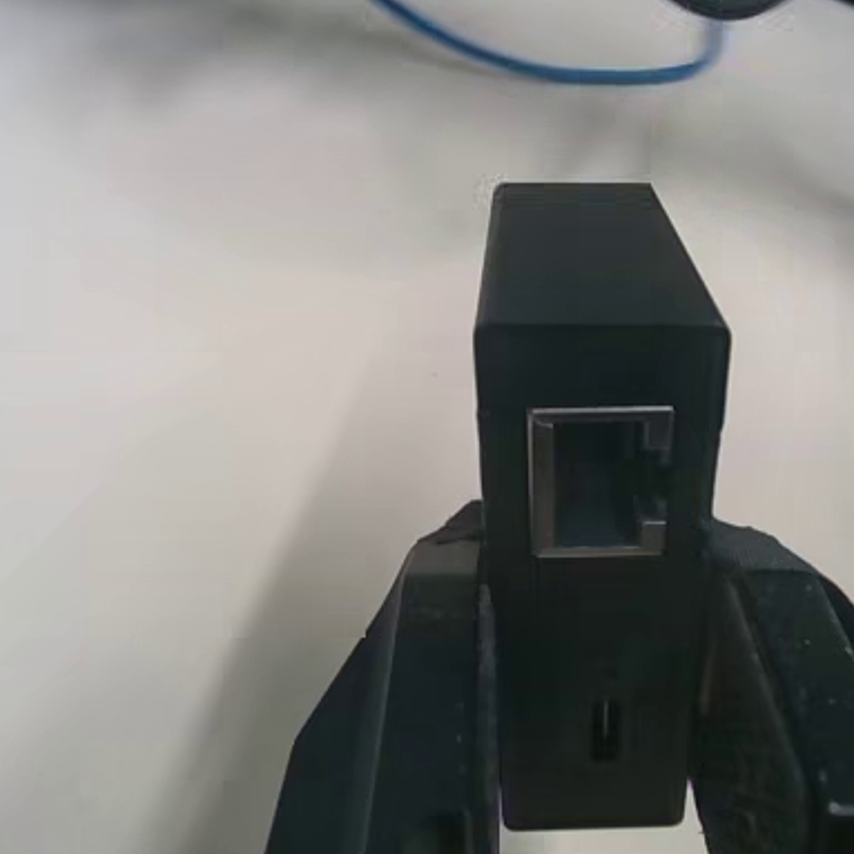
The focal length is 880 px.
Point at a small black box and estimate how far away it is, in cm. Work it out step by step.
Position in the image: (600, 335)
Endpoints: (484, 507), (710, 507)
Apparent span = 710 − 484 = 226 px
Physical span ≈ 1.9 cm
Depth = focal length × physical span ÷ apparent span = 880 × 1.9 ÷ 226 = 7.4 cm
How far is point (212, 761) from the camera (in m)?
0.147
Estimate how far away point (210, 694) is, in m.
0.154
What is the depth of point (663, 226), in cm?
10.1
